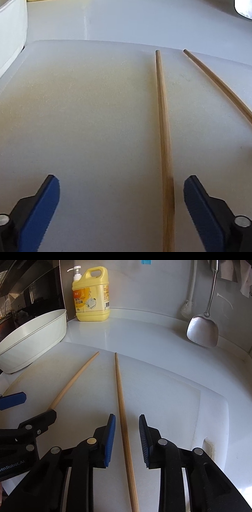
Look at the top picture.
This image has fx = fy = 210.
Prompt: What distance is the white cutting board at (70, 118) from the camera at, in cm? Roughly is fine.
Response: 15 centimeters

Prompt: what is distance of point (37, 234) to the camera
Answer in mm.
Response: 73 millimeters

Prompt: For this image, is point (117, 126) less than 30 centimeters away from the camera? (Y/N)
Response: Y

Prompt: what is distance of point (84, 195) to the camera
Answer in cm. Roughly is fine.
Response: 12 centimeters

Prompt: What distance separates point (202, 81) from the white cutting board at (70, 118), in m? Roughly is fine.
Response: 0.12 meters

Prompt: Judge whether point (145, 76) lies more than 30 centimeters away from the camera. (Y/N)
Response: N

